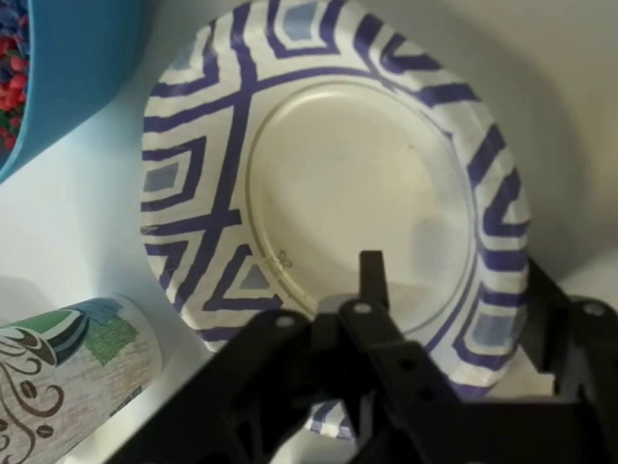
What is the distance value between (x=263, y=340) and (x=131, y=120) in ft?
0.58

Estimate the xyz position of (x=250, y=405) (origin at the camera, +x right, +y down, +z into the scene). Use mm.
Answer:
(-11, 34, 101)

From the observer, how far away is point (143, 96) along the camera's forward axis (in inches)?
9.53

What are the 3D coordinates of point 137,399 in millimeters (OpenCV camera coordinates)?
(-107, 105, 329)

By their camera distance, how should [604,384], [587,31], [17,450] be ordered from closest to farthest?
[604,384], [587,31], [17,450]

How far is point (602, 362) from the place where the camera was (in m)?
0.09

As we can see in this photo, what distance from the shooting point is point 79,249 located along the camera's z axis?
31.4 centimetres

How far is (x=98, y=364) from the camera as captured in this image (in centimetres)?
26.4

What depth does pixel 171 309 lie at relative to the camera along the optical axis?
28.0cm

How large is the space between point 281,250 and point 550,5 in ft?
0.40

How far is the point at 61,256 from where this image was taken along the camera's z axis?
328mm

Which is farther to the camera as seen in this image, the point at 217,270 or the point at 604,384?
the point at 217,270

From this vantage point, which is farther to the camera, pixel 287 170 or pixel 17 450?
pixel 17 450

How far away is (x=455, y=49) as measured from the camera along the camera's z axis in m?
0.16

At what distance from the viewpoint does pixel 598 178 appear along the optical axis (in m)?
0.14

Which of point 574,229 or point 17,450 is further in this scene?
point 17,450

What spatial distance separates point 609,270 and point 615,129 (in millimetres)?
43

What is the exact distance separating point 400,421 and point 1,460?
0.21 m

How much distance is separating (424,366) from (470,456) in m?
0.03

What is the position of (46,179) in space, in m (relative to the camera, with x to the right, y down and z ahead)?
(-0.152, -0.031, 0.310)

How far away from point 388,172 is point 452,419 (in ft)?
0.33

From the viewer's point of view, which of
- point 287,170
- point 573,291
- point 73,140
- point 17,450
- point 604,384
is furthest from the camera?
point 73,140

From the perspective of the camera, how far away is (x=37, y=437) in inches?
9.31
